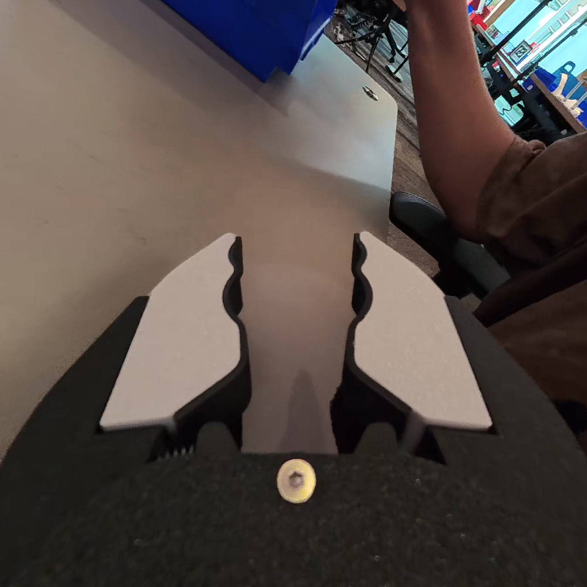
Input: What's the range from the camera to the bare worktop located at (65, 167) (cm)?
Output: That's 17.4 cm.
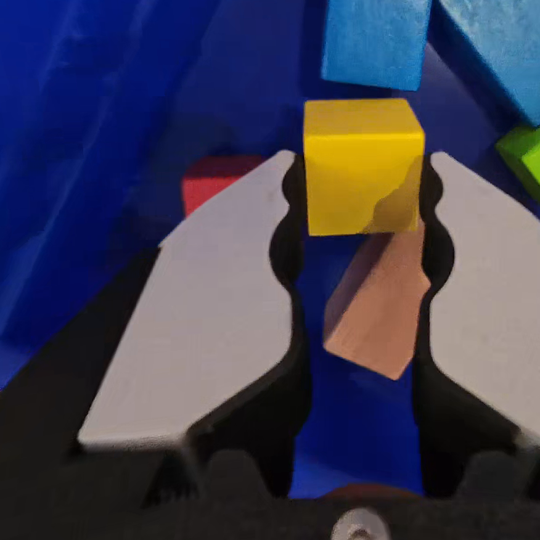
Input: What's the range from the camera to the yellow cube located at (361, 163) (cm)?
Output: That's 12.0 cm.
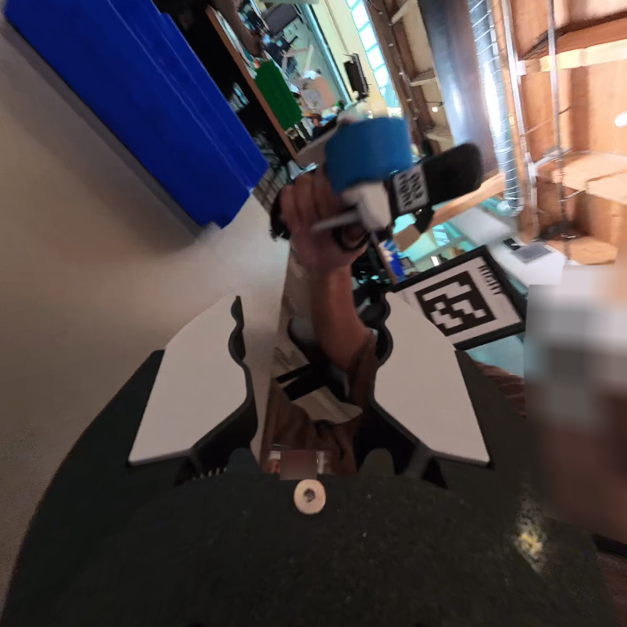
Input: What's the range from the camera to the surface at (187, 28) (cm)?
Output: That's 150.6 cm.
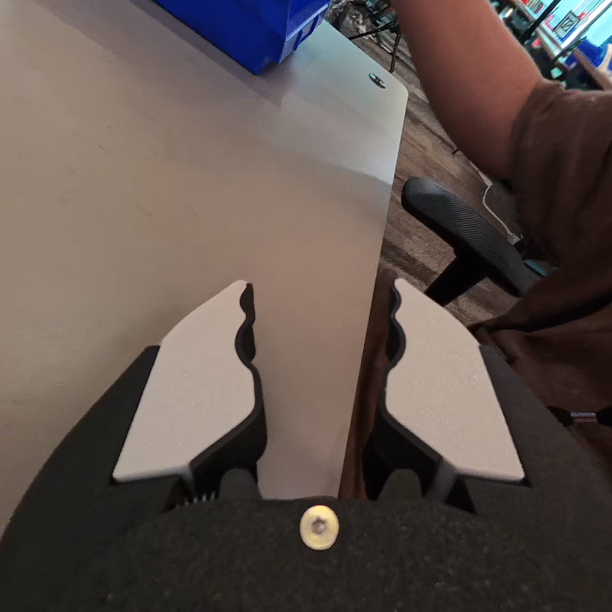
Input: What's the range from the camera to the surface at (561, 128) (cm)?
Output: That's 31.0 cm.
